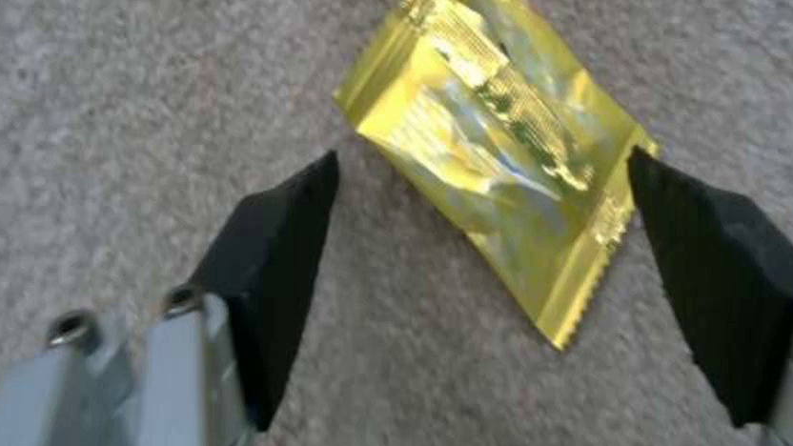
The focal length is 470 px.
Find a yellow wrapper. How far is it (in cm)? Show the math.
Position in the image: (493, 154)
Endpoints: (431, 200), (580, 64)
Apparent size = sqrt((580 - 431)**2 + (200 - 64)**2) = 202 px
Actual size ~ 5.0 cm
Depth = focal length * actual size / apparent size = 470 * 5.0 / 202 = 11.6 cm
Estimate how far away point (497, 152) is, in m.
0.120
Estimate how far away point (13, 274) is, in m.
0.106
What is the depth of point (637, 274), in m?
0.126
